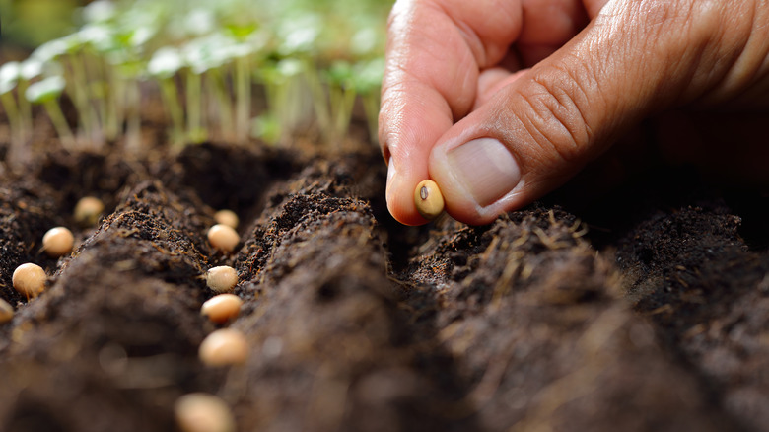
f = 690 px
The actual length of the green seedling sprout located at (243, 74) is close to 43 millimetres.
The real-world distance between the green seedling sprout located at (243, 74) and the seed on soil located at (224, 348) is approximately 154 millimetres.
